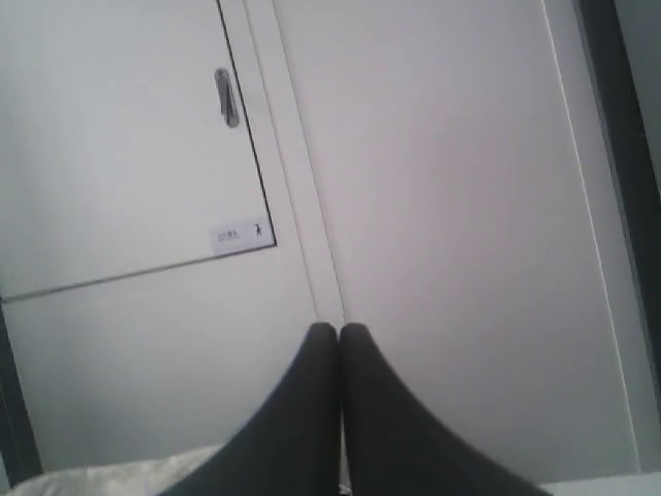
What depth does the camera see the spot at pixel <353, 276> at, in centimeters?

Its depth is about 96.1 cm.

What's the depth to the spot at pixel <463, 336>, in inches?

That's 37.9 in.

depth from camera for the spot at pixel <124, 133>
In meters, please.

Estimated at 0.977 m.

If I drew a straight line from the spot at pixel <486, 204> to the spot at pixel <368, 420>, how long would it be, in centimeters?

89.5 cm or so.

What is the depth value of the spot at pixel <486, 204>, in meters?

0.926 m from the camera.

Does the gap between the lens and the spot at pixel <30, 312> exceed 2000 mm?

no

